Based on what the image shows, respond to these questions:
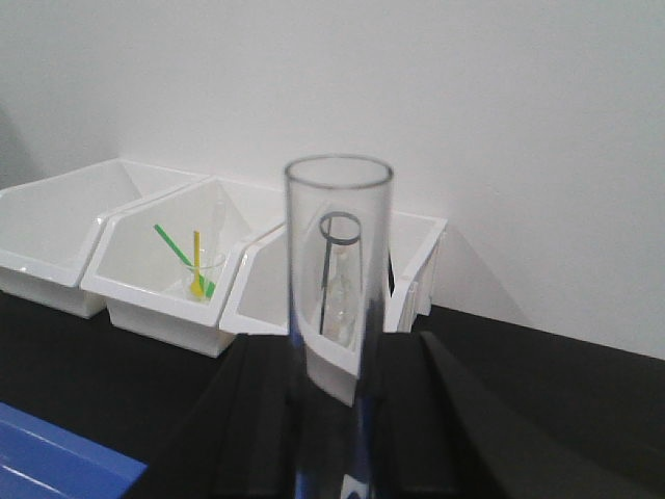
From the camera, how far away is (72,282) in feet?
1.672

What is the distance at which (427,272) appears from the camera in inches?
22.15

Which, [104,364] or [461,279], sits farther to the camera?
[461,279]

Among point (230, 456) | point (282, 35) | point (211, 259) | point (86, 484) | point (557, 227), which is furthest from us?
point (211, 259)

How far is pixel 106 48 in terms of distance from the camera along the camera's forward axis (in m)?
0.687

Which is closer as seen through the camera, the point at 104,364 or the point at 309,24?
the point at 104,364

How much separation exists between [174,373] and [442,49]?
0.417 meters

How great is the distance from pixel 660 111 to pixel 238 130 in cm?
45.8

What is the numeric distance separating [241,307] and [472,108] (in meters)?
0.313

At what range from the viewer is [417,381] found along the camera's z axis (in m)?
0.091

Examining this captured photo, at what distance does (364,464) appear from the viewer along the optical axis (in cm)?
9.5

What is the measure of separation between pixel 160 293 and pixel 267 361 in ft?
1.367

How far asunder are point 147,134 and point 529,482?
2.373 ft

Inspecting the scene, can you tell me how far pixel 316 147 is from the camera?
0.622m

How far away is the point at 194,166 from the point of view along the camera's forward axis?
0.698 meters

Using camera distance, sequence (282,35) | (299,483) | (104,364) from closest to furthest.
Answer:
1. (299,483)
2. (104,364)
3. (282,35)

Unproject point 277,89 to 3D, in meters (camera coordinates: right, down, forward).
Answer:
(-0.062, -0.172, 0.616)

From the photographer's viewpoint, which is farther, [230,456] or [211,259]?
[211,259]

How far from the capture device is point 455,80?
1.766 feet

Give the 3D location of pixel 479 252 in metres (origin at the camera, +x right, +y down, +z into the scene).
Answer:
(0.171, 0.022, 0.590)

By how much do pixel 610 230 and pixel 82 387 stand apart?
528 mm

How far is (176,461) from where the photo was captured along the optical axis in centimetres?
7.1

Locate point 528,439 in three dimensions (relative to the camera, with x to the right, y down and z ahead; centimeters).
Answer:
(2.8, 2.9, 7.2)
